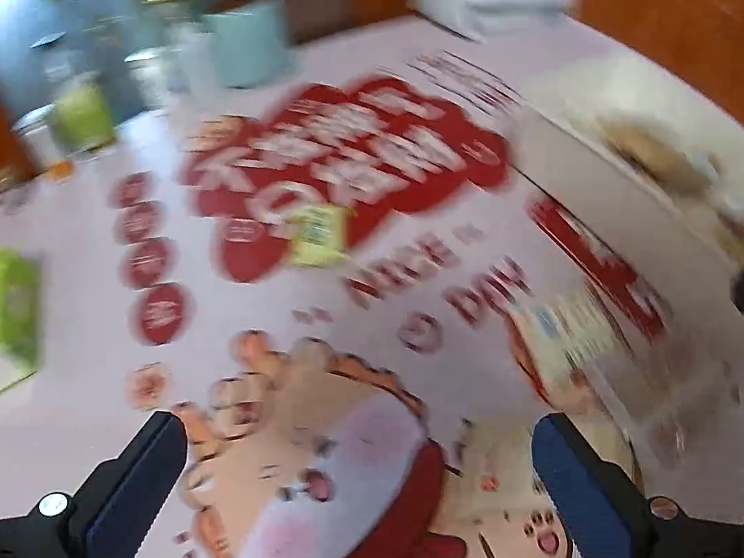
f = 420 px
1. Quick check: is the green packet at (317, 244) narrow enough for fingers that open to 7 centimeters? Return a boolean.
True
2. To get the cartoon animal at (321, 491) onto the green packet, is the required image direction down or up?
up
